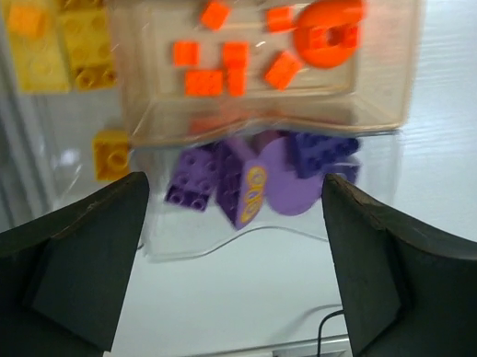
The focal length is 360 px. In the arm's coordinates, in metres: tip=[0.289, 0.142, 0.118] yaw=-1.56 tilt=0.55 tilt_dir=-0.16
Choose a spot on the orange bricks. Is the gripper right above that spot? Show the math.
Orange bricks: at (227, 63)
Spot straight below the gripper: (226, 129)
Gap right in the image ≈ 0.004 m
Gap up in the image ≈ 0.032 m
Image right, in the arm's axes = (cos(yaw), sin(yaw)) = (cos(-1.56), sin(-1.56)) = (0.011, -1.000)
Image up, in the arm's axes = (-sin(yaw), cos(yaw)) = (1.000, 0.011)
Move = gap right × image right + gap up × image up = 0.004 × (0.011, -1.000) + 0.032 × (1.000, 0.011) = (0.032, -0.004) m
Target = tip + move = (0.289, 0.142) + (0.032, -0.004) = (0.321, 0.138) m
Distance to move = √(0.032² + (-0.004)²) = 0.032 m
Lined up (within 0.02 m)? 0.032 ≥ 0.02, so no
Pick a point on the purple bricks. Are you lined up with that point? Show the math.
Purple bricks: at (319, 150)
Spot straight below the gripper: (226, 129)
Gap right in the image ≈ 0.061 m
Gap up in the image ≈ -0.020 m
Image right, in the arm's axes = (cos(yaw), sin(yaw)) = (cos(-1.56), sin(-1.56)) = (0.011, -1.000)
Image up, in the arm's axes = (-sin(yaw), cos(yaw)) = (1.000, 0.011)
Move = gap right × image right + gap up × image up = 0.061 × (0.011, -1.000) + (-0.020) × (1.000, 0.011) = (-0.019, -0.061) m
Target = tip + move = (0.289, 0.142) + (-0.019, -0.061) = (0.270, 0.081) m
Distance to move = √((-0.019)² + (-0.061)²) = 0.064 m
Lined up (within 0.02 m)? 0.064 ≥ 0.02, so no
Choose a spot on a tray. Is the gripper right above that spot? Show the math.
Tray: at (392, 53)
Spot straight below the gripper: (226, 129)
Gap right in the image ≈ 0.099 m
Gap up in the image ≈ 0.042 m
Image right, in the arm's axes = (cos(yaw), sin(yaw)) = (cos(-1.56), sin(-1.56)) = (0.011, -1.000)
Image up, in the arm's axes = (-sin(yaw), cos(yaw)) = (1.000, 0.011)
Move = gap right × image right + gap up × image up = 0.099 × (0.011, -1.000) + 0.042 × (1.000, 0.011) = (0.043, -0.099) m
Target = tip + move = (0.289, 0.142) + (0.043, -0.099) = (0.332, 0.043) m
Distance to move = √(0.043² + (-0.099)²) = 0.108 m
Lined up (within 0.02 m)? 0.108 ≥ 0.02, so no
